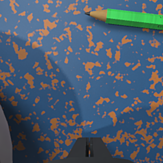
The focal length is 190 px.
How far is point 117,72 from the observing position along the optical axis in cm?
14.7

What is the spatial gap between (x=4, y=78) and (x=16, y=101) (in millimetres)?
21

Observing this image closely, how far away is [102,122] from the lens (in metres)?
0.151

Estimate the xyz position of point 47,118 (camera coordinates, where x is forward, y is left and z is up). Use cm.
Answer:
(15.4, 2.8, -3.1)

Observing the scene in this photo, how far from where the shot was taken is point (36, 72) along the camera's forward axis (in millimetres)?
151

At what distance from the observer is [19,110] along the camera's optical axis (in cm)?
15.5

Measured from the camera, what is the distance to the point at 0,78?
6.03 inches

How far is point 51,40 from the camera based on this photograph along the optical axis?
0.148 m

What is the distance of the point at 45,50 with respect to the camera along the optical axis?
0.149m

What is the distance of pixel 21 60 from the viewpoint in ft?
0.495

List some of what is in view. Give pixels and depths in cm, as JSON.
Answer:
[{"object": "pencil", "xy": [153, 21], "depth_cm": 13.3}]

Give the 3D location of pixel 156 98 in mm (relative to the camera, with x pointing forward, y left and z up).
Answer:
(147, -61, -14)

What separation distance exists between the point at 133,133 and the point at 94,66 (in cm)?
6.3
